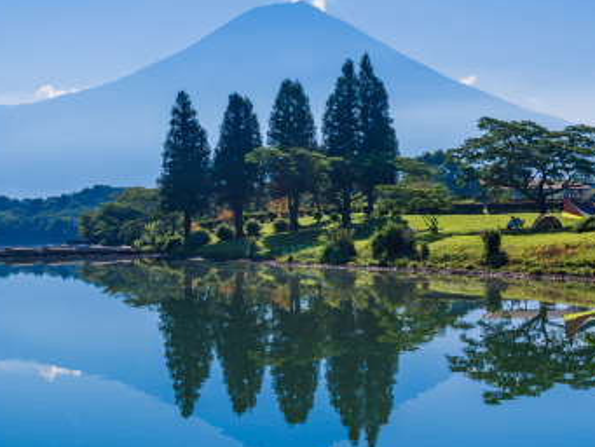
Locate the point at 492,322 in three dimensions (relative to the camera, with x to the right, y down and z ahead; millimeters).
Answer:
(5952, 2989, 19470)

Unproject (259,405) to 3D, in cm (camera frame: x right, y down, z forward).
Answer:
(-66, 315, 1113)

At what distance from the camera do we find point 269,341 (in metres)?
16.9

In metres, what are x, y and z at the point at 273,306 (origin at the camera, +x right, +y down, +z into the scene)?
(-0.90, 3.05, 23.66)

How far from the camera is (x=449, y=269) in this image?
34.3 metres

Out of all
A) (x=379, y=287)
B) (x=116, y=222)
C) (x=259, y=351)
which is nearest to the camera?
(x=259, y=351)

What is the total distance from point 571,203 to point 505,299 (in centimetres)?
2679

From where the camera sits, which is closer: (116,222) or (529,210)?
(529,210)

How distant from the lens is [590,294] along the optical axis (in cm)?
2533

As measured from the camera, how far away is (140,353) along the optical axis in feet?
51.4

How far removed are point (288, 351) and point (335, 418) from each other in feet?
16.9

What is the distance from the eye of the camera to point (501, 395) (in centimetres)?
1158

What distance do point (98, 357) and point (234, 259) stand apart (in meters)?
31.5

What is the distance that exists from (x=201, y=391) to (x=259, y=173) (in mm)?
41955

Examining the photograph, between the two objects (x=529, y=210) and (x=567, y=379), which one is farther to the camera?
(x=529, y=210)

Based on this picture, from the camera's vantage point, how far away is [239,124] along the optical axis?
54276mm

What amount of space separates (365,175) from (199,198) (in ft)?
46.9

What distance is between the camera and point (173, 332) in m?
18.4

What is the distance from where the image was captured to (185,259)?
4951 cm

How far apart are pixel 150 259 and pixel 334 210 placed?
16048mm

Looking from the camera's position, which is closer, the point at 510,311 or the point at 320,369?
the point at 320,369

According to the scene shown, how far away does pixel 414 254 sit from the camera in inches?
1463

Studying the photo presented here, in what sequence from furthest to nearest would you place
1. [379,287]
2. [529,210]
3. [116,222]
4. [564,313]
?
[116,222] → [529,210] → [379,287] → [564,313]
